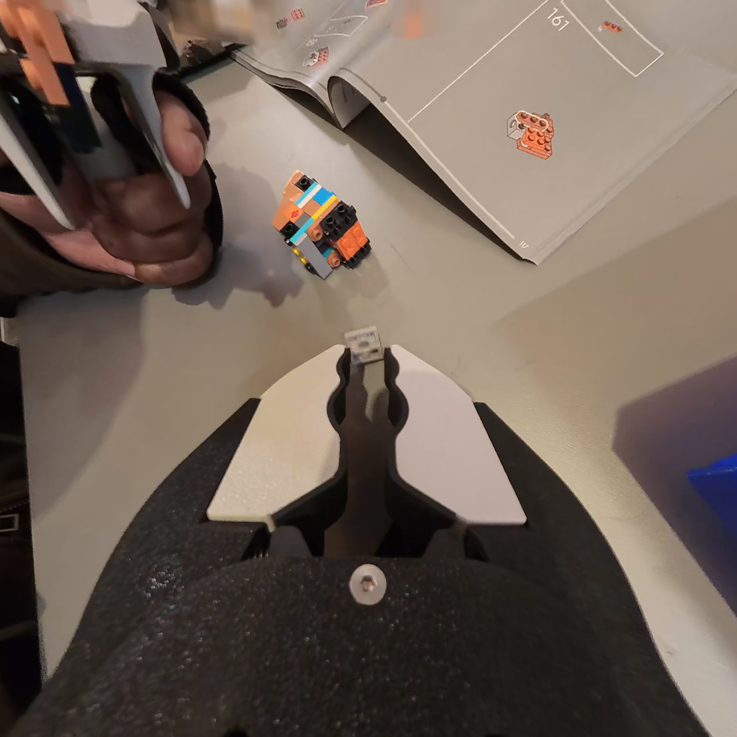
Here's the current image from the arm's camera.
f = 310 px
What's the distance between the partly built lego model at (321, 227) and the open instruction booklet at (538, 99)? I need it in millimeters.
128 mm.
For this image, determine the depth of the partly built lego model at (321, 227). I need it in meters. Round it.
0.16 m.
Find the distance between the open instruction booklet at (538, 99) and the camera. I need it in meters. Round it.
0.16 m.
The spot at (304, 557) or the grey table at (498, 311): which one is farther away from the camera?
The grey table at (498, 311).
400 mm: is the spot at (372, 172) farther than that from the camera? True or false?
False.
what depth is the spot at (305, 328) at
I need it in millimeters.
182 mm.
